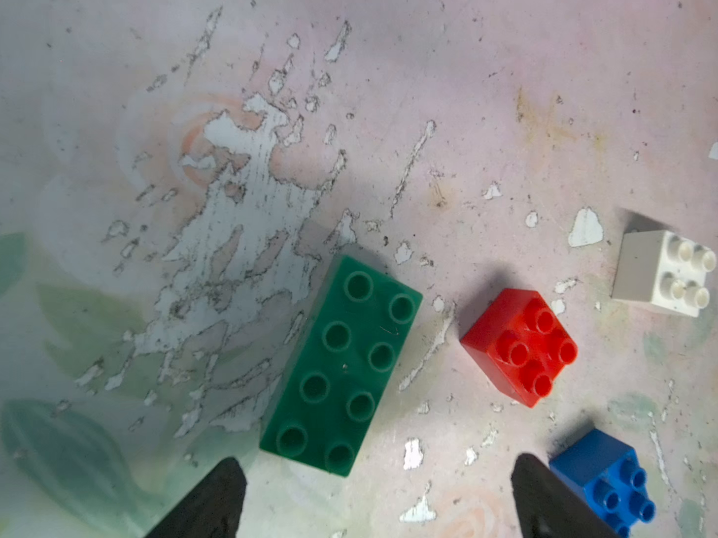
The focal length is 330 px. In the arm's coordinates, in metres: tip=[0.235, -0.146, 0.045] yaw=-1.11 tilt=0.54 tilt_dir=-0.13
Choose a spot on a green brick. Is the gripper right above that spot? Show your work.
Green brick: pixel (342, 364)
Spot straight below the gripper: (363, 433)
Error right in the image ≈ -0.007 m
Error up in the image ≈ 0.022 m
Image right, in the arm's axes = (cos(yaw), sin(yaw)) = (cos(-1.11), sin(-1.11)) = (0.445, -0.896)
Image up, in the arm's axes = (-sin(yaw), cos(yaw)) = (0.896, 0.445)
Move = error right · image right + error up · image up = -0.007 · (0.445, -0.896) + 0.022 · (0.896, 0.445) = (0.017, 0.016) m
Goal = tip + move = (0.235, -0.146) + (0.017, 0.016) = (0.252, -0.130) m
Distance to move = √(0.017² + 0.016²) = 0.023 m
Lined up (within 0.02 m)? 0.023 ≥ 0.02, so no
